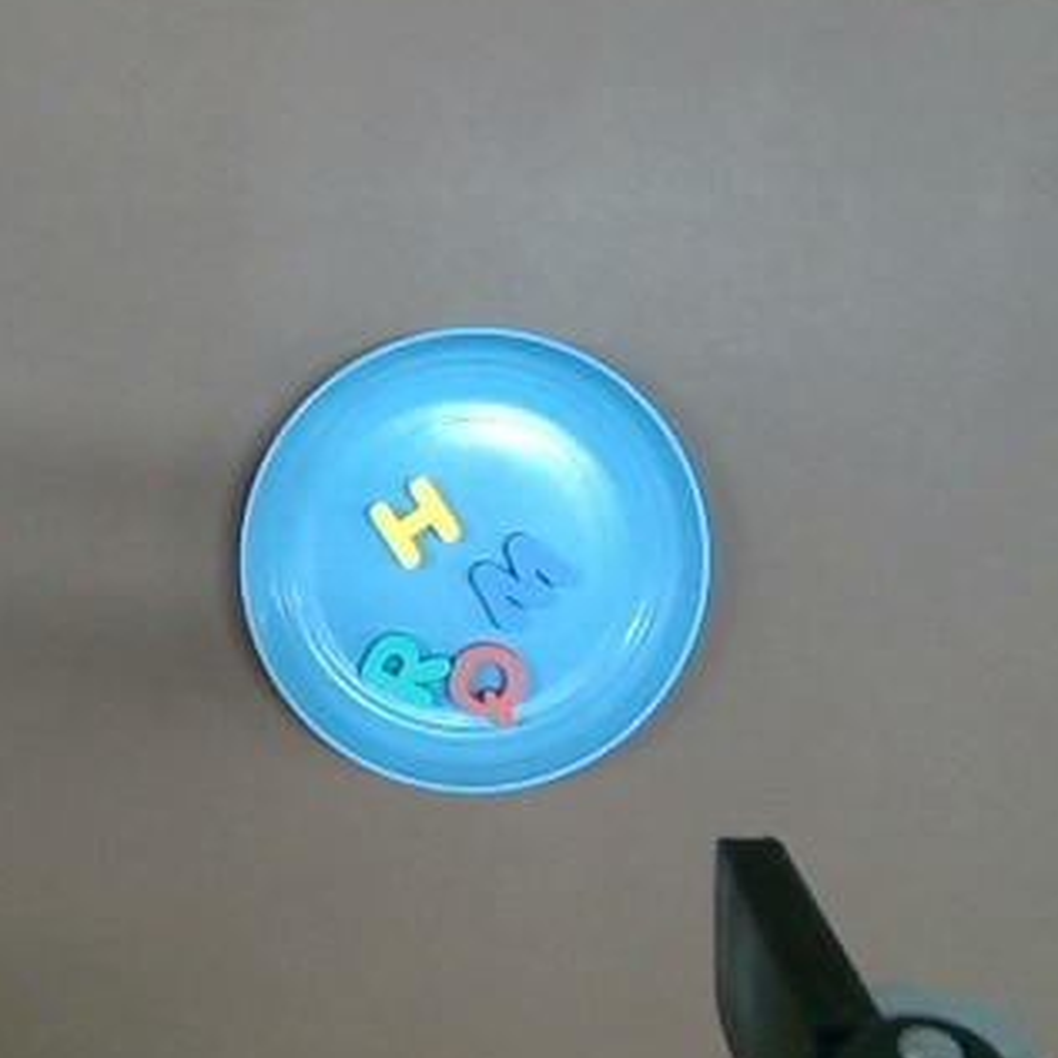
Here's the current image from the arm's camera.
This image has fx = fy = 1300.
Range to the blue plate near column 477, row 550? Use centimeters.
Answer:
56.0cm
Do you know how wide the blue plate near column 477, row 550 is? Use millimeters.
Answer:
197mm
